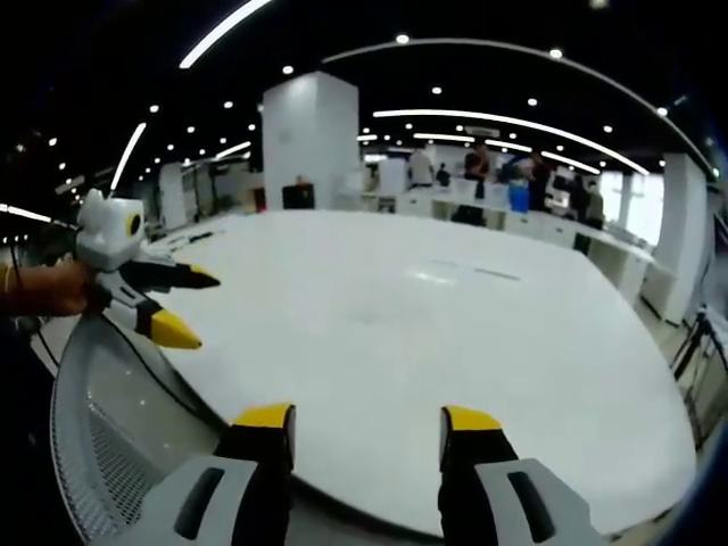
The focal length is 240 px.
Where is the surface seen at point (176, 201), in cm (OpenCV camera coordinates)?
(-405.9, -191.9, 377.4)

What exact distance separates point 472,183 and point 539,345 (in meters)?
2.295

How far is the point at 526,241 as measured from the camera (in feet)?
2.890

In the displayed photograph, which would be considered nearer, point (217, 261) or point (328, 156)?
point (217, 261)

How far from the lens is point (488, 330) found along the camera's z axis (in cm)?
35.5

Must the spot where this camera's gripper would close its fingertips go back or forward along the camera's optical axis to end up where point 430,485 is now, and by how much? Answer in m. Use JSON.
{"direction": "forward", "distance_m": 0.028}

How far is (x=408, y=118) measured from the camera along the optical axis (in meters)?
4.431

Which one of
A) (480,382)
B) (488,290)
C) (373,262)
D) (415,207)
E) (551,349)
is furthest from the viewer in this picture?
(415,207)

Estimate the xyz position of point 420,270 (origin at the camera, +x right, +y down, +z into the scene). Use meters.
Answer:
(0.135, -0.049, 0.573)

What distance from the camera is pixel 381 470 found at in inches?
6.81

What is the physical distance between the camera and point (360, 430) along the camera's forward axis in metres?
0.214

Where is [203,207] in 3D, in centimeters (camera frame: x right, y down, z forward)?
(-351.8, -180.8, 416.3)

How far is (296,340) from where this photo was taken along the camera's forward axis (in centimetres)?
34.0

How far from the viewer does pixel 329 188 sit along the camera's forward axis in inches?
108.06

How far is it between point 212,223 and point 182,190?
4.226 m

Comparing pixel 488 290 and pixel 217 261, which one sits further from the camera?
pixel 217 261

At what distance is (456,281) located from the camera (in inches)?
20.38

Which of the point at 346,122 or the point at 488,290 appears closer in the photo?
the point at 488,290

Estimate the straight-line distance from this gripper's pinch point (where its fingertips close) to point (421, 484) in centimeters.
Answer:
12.5

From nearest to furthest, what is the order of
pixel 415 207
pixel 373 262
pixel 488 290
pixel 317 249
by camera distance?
1. pixel 488 290
2. pixel 373 262
3. pixel 317 249
4. pixel 415 207

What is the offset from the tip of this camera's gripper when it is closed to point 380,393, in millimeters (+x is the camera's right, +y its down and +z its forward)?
(7, 62, 131)

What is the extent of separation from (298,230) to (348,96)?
2.806 meters

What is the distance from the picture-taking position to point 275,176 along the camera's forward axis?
268.8 cm

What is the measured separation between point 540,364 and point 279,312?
43.7cm

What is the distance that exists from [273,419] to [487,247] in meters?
0.847

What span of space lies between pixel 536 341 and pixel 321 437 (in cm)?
35.0

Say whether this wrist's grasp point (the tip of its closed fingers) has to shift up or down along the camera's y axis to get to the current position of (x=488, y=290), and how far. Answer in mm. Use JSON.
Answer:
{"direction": "up", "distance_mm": 55}
